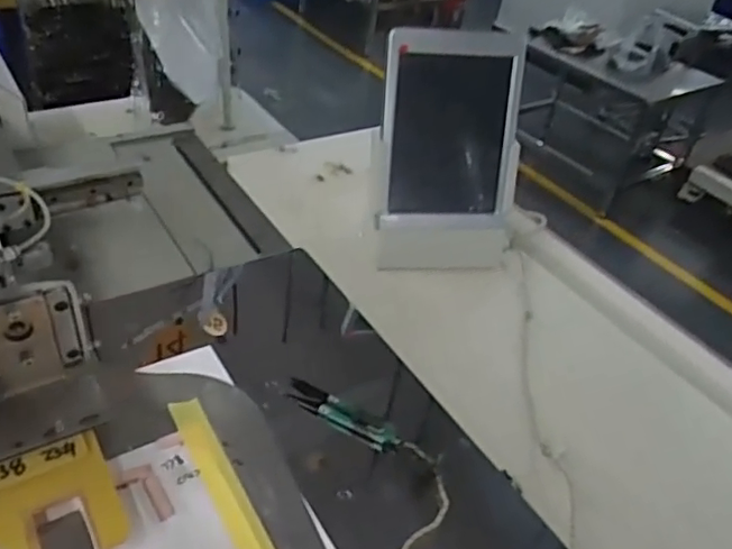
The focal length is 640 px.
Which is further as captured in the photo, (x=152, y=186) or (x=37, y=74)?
(x=37, y=74)

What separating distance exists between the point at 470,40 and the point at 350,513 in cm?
46.1

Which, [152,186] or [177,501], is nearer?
[177,501]

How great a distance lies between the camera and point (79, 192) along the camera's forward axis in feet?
2.174

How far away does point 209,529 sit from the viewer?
17.55 inches

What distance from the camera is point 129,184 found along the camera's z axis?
68.7 centimetres

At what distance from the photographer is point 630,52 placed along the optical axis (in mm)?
2403

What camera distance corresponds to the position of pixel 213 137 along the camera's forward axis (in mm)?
1139

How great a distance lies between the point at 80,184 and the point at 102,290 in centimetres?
12.8

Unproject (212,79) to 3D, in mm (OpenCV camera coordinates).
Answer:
(-258, -328, 1064)

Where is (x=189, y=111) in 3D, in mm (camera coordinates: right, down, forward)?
(-294, -270, 1047)

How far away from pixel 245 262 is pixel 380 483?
29.3cm

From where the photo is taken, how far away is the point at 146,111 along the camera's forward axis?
100.7 centimetres

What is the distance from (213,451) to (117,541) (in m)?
0.095

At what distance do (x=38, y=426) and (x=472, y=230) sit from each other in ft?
1.620

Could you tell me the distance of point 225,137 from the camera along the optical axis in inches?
45.75

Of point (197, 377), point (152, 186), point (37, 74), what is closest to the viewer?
point (197, 377)

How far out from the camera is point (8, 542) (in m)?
0.401

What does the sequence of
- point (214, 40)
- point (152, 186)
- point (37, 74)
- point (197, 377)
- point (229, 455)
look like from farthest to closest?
1. point (37, 74)
2. point (214, 40)
3. point (152, 186)
4. point (197, 377)
5. point (229, 455)

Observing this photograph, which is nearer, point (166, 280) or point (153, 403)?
point (153, 403)

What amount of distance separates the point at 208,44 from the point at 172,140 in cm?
24.7

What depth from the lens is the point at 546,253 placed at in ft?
2.594

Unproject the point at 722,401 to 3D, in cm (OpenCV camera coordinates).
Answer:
(34.4, 12.3, 64.4)
